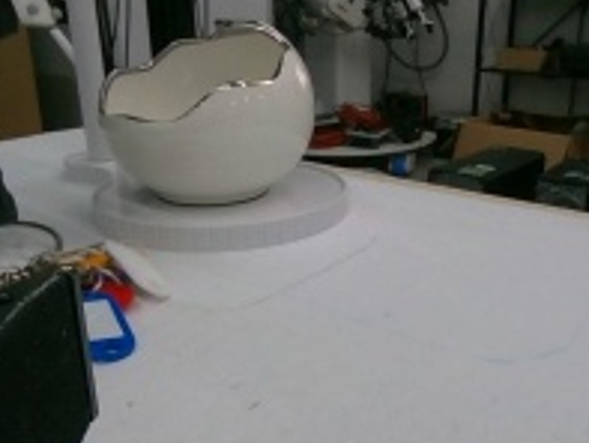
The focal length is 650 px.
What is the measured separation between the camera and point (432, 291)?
1.022 ft

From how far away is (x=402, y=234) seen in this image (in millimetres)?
390

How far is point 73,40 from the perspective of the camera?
50.4 centimetres

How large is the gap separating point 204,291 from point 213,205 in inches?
3.84

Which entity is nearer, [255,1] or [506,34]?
[255,1]

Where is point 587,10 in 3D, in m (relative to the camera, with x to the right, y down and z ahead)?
(1.419, -1.017, 3.138)

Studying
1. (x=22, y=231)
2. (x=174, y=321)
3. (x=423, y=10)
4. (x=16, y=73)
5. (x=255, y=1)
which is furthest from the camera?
(x=423, y=10)

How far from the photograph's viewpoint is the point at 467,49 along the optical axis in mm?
3276

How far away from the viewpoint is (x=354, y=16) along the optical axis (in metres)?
2.79

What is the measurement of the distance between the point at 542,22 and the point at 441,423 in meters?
3.40

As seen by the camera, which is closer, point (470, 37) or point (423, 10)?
point (423, 10)

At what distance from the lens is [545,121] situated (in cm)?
284.4

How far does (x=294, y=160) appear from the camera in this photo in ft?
1.34

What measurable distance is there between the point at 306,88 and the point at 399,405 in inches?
9.08

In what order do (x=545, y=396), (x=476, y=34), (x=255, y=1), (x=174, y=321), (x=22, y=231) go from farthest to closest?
(x=476, y=34), (x=255, y=1), (x=22, y=231), (x=174, y=321), (x=545, y=396)

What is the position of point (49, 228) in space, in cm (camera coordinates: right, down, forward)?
(-15.3, 0.5, 41.7)

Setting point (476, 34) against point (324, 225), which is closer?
point (324, 225)

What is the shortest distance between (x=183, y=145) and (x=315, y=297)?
12.1 centimetres

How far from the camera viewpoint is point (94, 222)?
0.43m

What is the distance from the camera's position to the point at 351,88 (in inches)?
120.20

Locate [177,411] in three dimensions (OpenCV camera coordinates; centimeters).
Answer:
(-4.0, 6.6, 22.5)

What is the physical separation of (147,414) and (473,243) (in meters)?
0.22

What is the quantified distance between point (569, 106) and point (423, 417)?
3.33m
